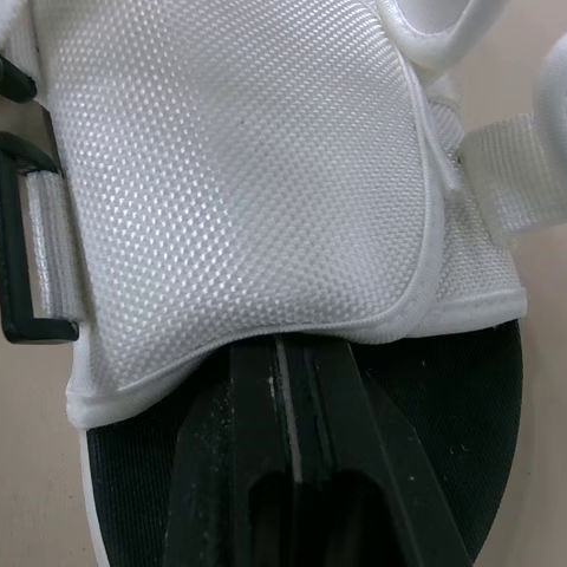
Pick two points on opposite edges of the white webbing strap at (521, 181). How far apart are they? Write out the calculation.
Real size ≈ 2.6 cm
Opposite edges: (497, 124), (541, 227)
Size in the image = √((541 - 497)² + (227 - 124)²) = 112 px
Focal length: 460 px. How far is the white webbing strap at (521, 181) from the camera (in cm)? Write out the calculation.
Distance from the camera = focal length · real size / size in the image = 460 · 2.6 / 112 = 10.7 cm
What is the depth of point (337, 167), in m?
0.084
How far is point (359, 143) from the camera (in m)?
0.090
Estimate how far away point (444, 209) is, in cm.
10.0
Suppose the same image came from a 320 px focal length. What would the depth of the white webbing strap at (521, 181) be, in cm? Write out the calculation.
Distance from the camera = focal length · real size / size in the image = 320 · 2.6 / 112 = 7.4 cm
